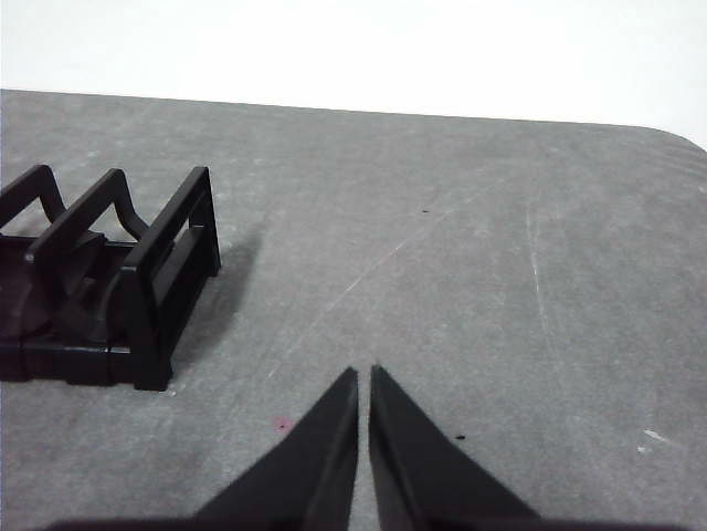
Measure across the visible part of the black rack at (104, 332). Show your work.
Physical span ≈ 13.0 cm
Edge pixels: (107, 384), (110, 170)
Span in pixels = √((110 - 107)² + (384 - 170)²) = 214 px
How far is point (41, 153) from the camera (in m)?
0.51
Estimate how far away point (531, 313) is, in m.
0.34
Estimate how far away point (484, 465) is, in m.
0.24
